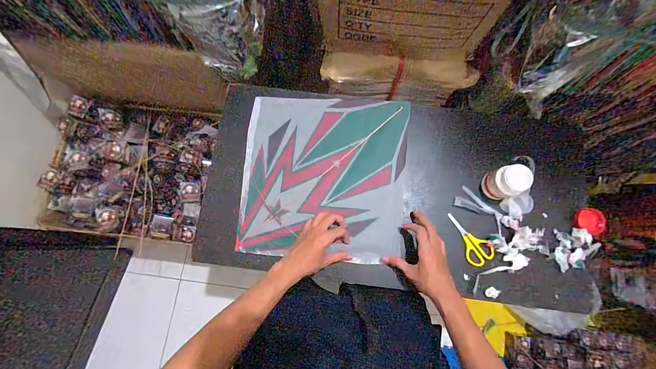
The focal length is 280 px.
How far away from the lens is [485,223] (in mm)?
704

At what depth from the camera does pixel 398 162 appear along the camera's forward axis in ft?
2.004

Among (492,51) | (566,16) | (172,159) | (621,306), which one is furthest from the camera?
(621,306)

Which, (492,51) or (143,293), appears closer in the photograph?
(492,51)

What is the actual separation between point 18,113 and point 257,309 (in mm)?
947

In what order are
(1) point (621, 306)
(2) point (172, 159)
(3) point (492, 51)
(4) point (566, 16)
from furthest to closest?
(1) point (621, 306) > (2) point (172, 159) > (3) point (492, 51) > (4) point (566, 16)

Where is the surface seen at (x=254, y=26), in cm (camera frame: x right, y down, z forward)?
(-16.9, -36.1, 64.9)

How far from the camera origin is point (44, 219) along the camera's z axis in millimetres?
861

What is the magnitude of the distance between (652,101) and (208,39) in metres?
1.003

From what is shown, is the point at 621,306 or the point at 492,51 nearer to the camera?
the point at 492,51

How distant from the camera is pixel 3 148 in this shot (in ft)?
2.538

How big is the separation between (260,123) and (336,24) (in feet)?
1.095

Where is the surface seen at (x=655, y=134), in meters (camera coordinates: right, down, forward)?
(0.869, -0.132, 0.755)

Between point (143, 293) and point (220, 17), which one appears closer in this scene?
point (220, 17)

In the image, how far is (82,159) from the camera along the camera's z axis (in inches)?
34.06

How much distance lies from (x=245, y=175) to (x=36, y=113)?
736 millimetres

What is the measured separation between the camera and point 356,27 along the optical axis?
0.670 meters

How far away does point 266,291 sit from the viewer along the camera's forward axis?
43.3cm

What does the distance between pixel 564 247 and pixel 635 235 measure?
2.481ft

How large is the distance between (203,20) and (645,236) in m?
1.487

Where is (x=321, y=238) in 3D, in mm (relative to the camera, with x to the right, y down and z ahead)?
(-12, 99, 518)

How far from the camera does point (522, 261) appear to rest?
1.772ft

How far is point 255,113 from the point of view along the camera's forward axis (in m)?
0.630
